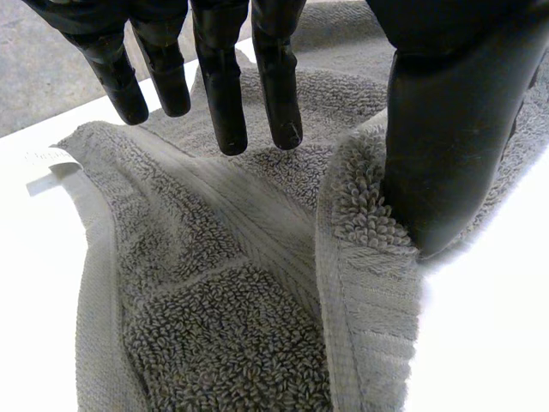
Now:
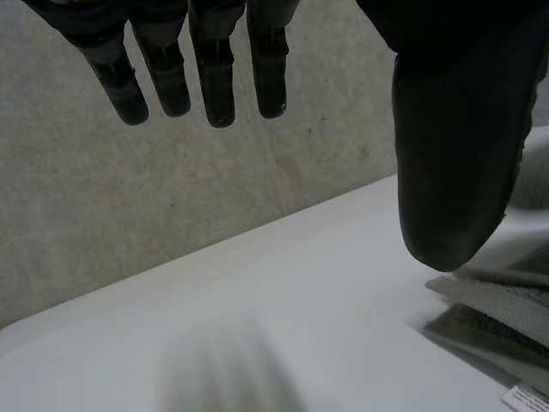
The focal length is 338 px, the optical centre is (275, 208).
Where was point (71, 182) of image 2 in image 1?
out of view
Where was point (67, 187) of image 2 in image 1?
out of view
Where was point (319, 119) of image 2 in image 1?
out of view
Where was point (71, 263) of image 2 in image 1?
out of view
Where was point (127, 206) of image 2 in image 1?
out of view
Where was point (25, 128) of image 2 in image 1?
out of view
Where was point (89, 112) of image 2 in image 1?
out of view
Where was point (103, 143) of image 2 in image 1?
out of view
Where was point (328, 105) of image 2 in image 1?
out of view
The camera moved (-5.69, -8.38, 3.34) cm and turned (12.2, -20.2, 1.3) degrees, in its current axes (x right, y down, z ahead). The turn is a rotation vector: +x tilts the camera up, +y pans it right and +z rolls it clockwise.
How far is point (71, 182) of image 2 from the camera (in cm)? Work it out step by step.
In image 1: out of view, so can't triangulate
Estimated depth ≈ 57.1 cm
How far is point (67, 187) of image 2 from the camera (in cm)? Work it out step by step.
In image 1: out of view, so can't triangulate
Estimated depth ≈ 57.0 cm
